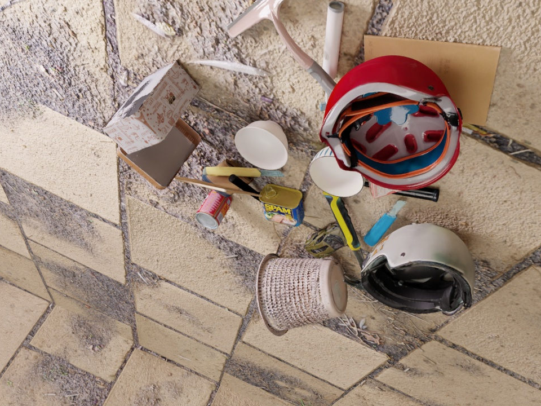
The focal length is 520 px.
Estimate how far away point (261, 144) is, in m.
1.05
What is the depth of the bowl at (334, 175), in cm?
105.7
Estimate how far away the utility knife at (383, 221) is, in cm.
117.9
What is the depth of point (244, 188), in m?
1.24
